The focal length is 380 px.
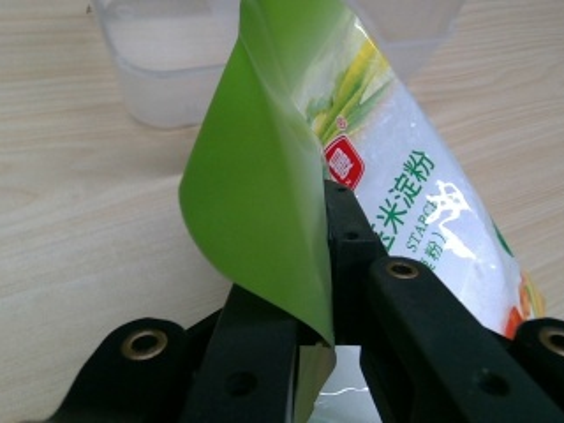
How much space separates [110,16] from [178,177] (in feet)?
0.45

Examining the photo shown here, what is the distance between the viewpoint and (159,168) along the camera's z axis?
21.5cm

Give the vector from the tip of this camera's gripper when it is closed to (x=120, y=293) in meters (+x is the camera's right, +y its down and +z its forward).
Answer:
(-0.086, 0.036, 0.067)

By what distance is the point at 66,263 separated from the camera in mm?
180

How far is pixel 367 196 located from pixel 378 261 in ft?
0.25

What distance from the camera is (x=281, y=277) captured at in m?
0.07

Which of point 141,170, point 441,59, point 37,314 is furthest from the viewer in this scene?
point 441,59

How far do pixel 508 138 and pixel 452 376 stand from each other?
30.6 centimetres

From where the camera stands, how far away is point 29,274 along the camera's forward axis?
17.4 cm

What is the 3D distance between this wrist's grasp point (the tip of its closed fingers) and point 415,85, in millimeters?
237

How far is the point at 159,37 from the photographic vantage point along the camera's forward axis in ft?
0.87

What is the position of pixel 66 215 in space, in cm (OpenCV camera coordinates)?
(-10.7, 0.2, 19.1)

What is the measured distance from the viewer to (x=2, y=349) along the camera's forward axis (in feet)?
0.52

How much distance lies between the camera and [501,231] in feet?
0.82

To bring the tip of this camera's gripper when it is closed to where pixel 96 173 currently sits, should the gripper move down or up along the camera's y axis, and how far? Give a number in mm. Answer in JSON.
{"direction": "up", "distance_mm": 22}

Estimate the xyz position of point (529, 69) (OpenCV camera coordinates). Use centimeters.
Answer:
(23.4, -13.4, 35.5)

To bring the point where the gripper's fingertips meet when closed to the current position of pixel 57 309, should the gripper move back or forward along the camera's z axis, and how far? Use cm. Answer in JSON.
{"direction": "forward", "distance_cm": 5.8}

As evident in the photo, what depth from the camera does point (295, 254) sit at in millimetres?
76

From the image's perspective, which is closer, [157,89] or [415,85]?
[157,89]

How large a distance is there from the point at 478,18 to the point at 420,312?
41.9 cm

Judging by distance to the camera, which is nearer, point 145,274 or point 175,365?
point 175,365

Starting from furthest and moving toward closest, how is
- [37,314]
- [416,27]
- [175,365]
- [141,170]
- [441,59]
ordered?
[441,59] > [416,27] > [141,170] > [37,314] > [175,365]

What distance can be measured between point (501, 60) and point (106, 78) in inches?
13.34

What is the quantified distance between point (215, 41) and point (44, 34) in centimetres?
10.9

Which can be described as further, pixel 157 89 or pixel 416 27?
pixel 416 27

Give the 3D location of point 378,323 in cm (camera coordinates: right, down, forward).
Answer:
(1.9, 2.3, 7.7)

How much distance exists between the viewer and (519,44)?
14.70 inches
